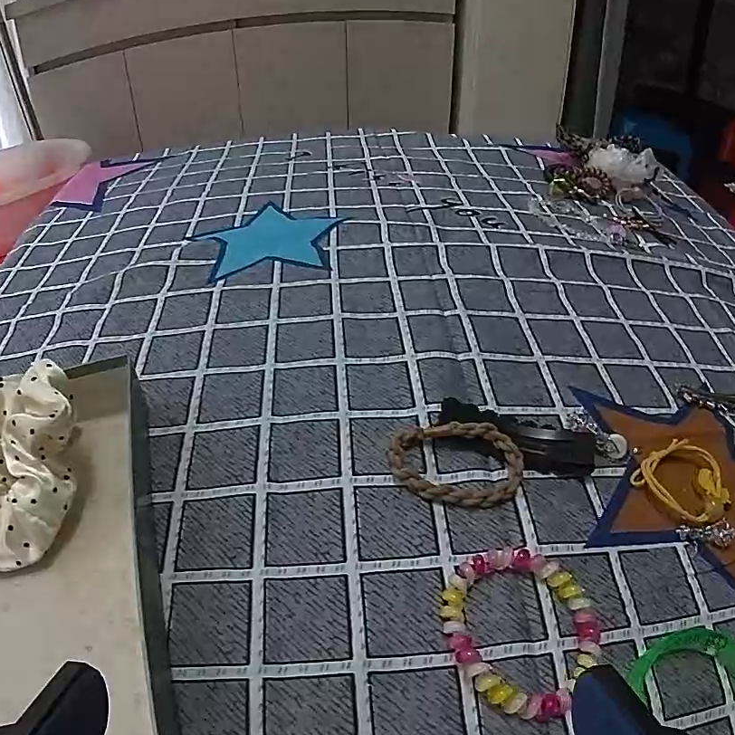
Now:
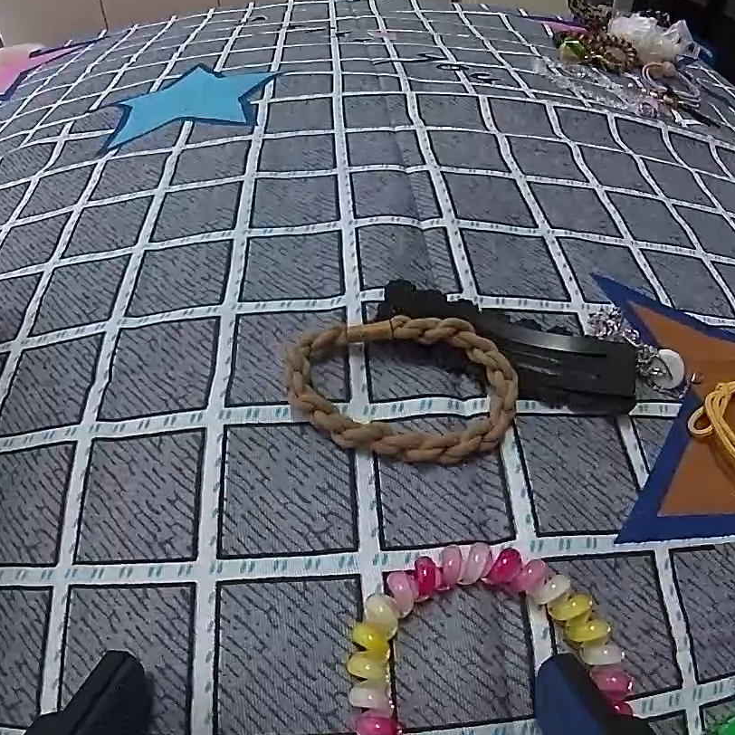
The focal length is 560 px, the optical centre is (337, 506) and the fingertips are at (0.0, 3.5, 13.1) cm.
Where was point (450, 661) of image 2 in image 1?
[495, 610]
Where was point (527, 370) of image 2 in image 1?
[528, 452]
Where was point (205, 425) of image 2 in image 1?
[342, 486]
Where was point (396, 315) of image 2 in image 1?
[451, 421]
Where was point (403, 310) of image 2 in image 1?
[454, 418]
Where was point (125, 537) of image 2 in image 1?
[298, 550]
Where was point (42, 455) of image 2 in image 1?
[230, 502]
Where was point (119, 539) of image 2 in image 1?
[294, 551]
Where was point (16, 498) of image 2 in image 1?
[215, 528]
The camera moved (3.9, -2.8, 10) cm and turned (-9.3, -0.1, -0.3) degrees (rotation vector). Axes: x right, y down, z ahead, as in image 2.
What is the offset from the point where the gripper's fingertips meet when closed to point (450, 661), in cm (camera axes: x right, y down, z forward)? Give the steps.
Same point in image 1: (495, 610)
Lens distortion: small
Without the rotation = (495, 610) rotated by (9.3, 0.1, 0.3) degrees = (493, 519)
Disparity in y = 519 − 661 = -142 px
Pixels from centre = 519 − 506 = 13 px
Depth = (focal length × move down − pixels from centre × move ahead) / disparity = (560 × (-2.8) − 13 × 10) / (-142) = (-1568 − 130) / (-142) = -1698 / (-142) = 12.0 cm
Right of the camera ≈ 2.5 cm
Down from the camera ≈ 3.5 cm
Offset = (right, down, depth) − fingertips = (2.5, 3.5, 12.0) − (0.0, 3.5, 13.1) = (2.5, 0.0, -1.1) cm
Would closing now pinch that exact spot? maybe
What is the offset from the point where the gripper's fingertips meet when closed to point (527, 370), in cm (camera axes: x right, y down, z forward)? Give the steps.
Same point in image 1: (528, 452)
Lens distortion: too large to triangulate
Depth ≈ 14.8 cm
Right of the camera ≈ 5.4 cm
Down from the camera ≈ -3.8 cm
Offset = (right, down, depth) − fingertips = (5.4, -3.8, 14.8) − (0.0, 3.5, 13.1) = (5.4, -7.3, 1.7) cm
Would closing now pinch that exact spot? no
